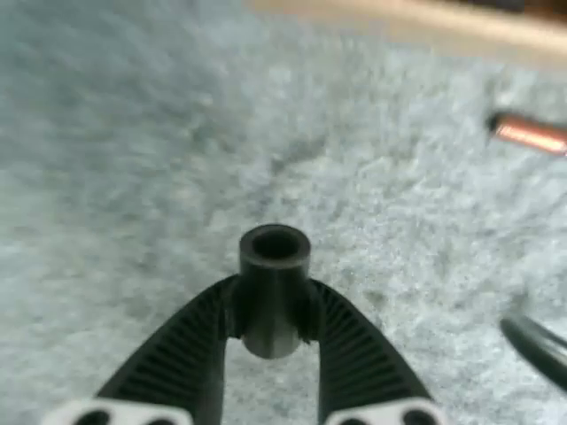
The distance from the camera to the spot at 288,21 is 16 centimeters.
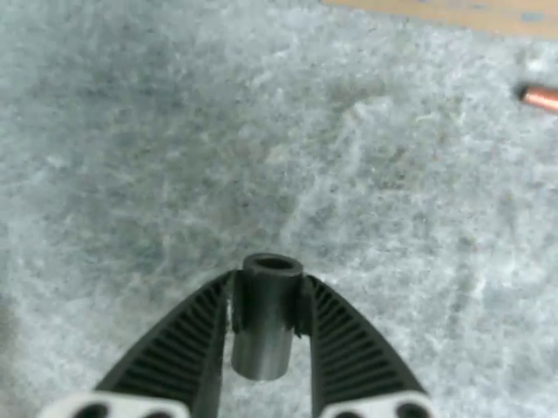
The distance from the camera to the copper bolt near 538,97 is 19 centimeters.
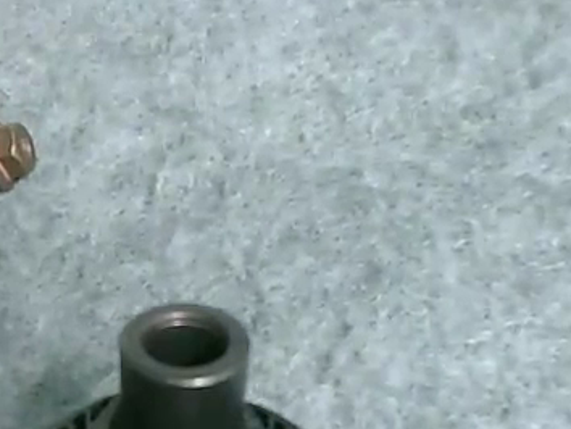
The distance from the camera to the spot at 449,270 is 18 centimeters.
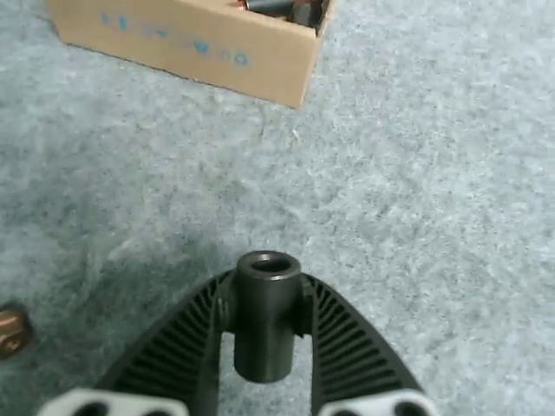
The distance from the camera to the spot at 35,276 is 17 centimeters.
